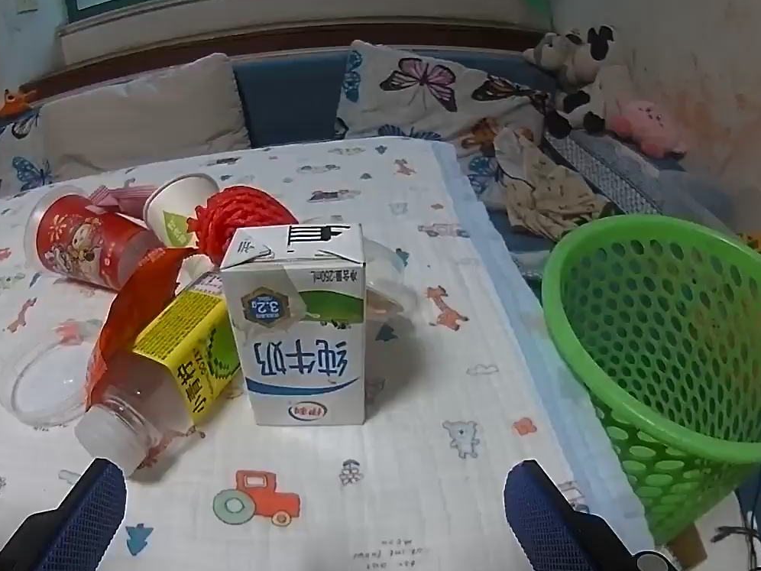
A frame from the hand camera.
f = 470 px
Is the white milk carton @ (x=292, y=281) too broad to fit between fingers with a 100 mm opening?
=> No
To end up at the white milk carton @ (x=292, y=281), does the green perforated basket @ (x=699, y=353) have to move farther from the camera or closer to it?
=> Closer
In the picture, is the white milk carton @ (x=292, y=281) further left or further right than the green perforated basket @ (x=699, y=353)?
=> Left
